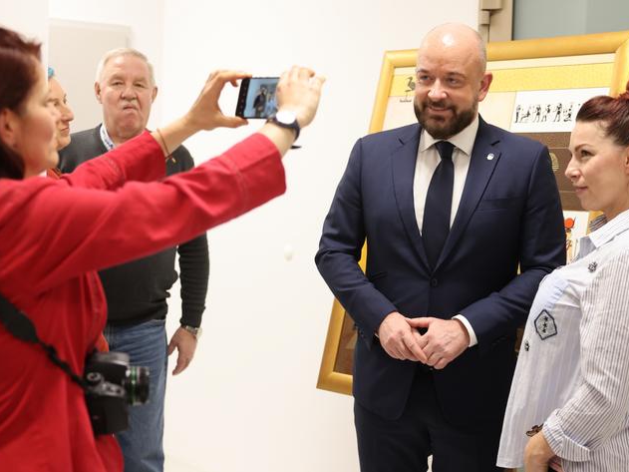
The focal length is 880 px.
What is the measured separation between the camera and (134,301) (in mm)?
2886

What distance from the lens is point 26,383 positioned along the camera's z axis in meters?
1.39

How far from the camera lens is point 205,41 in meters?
4.75

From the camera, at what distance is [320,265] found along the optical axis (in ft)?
8.68

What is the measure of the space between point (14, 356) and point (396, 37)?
2825mm

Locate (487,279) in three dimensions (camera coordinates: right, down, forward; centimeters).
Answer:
(49, 12, 248)

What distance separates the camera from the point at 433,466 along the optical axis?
2.56 m

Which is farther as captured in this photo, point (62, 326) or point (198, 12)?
point (198, 12)

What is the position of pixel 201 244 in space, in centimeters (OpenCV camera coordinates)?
(-42, 3, 328)

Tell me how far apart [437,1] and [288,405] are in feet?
6.70

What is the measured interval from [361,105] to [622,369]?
2.31m

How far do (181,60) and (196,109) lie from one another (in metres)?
3.18

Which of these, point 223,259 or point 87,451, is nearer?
point 87,451

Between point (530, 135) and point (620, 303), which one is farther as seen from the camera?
point (530, 135)

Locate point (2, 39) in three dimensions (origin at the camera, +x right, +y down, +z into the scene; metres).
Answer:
(-0.49, -0.31, 1.40)

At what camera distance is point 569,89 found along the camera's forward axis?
2.98m

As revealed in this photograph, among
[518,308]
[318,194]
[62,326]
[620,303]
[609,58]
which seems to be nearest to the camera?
[62,326]

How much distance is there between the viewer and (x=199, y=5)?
478 centimetres

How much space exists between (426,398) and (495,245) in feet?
1.54

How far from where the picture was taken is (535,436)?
2.06 m

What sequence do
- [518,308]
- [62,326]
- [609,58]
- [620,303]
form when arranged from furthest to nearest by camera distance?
[609,58], [518,308], [620,303], [62,326]

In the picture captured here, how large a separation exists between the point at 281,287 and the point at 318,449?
0.80 meters

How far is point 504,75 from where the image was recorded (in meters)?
3.15
